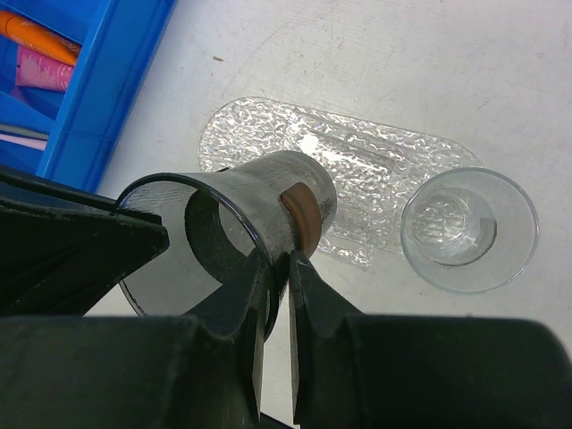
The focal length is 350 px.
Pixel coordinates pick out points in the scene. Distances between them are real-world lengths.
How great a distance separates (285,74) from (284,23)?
5.1 cm

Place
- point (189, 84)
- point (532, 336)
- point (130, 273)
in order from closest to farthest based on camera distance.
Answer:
1. point (532, 336)
2. point (130, 273)
3. point (189, 84)

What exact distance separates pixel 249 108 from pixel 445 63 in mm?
193

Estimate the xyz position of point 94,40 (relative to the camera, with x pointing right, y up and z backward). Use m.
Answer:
(-0.167, 0.152, -0.306)

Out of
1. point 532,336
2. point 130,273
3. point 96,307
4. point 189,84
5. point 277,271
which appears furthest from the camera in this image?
point 96,307

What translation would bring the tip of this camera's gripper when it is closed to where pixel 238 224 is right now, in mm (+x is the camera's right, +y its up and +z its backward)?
(-23, 12, -52)

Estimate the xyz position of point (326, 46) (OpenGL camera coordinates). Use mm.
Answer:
(42, 165, -346)

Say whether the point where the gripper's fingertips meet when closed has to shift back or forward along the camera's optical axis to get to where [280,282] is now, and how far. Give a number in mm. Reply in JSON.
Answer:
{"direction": "back", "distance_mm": 20}

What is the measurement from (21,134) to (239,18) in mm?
298

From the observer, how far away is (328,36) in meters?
0.34

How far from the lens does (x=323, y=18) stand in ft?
1.13

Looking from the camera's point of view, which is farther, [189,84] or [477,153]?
[189,84]

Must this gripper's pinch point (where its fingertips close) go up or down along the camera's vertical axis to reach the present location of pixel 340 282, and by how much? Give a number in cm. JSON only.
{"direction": "down", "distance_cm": 5.2}

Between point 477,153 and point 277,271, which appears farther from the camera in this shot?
point 477,153

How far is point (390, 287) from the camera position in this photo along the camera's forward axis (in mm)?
347

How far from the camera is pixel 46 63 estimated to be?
15.40 inches

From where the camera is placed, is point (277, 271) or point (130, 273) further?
point (130, 273)

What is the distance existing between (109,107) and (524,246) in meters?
0.39

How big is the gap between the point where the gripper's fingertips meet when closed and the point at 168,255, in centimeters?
6.2

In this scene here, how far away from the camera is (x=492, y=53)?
31.3 centimetres

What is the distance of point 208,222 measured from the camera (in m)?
0.20

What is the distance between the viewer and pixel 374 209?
34.5cm

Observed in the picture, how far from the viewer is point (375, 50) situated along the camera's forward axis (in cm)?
33.6

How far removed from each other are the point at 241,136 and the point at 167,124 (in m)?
0.09

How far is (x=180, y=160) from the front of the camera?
0.39m

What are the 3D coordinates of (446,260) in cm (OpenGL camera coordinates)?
(15.3, -4.5, -33.1)

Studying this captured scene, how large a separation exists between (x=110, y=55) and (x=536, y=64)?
0.39 metres
